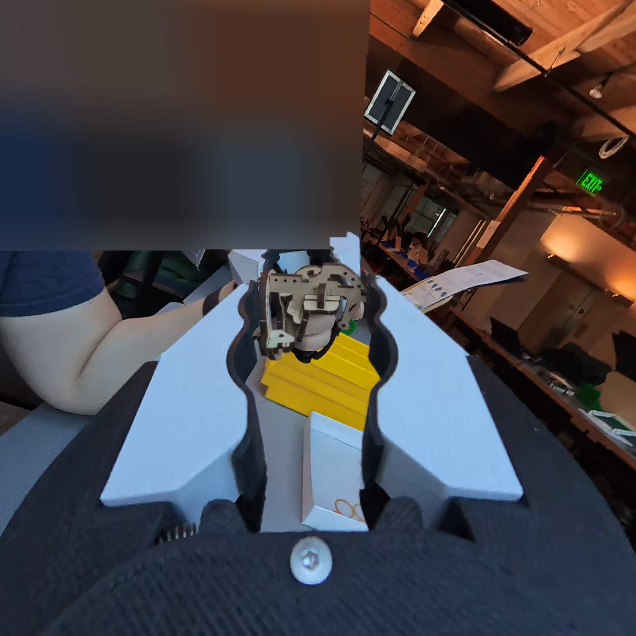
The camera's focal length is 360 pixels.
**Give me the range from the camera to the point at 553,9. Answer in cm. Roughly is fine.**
326

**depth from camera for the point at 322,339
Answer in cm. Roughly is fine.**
25

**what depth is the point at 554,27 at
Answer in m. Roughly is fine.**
3.44

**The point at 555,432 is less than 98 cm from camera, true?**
no

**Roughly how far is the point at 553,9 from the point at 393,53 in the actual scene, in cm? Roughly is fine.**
179

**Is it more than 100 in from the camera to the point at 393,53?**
yes

